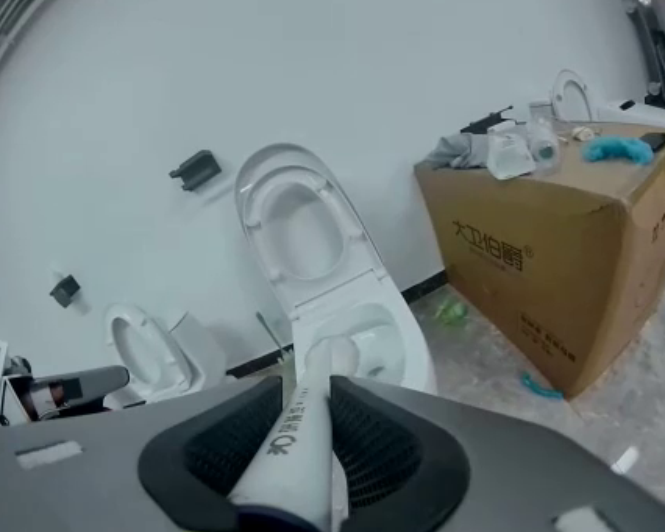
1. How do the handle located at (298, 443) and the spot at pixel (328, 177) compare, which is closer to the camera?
The handle located at (298, 443) is nearer the lens.
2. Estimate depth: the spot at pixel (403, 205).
It's 40.8 in away.
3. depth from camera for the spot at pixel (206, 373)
Somewhere near 33.8 in.
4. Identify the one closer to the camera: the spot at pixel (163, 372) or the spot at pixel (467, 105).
The spot at pixel (163, 372) is nearer the lens.
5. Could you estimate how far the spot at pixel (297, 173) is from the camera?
About 27.1 in.
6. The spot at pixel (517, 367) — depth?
Depth: 28.1 in.
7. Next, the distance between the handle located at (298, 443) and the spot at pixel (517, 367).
Best guess: 38.6 in.
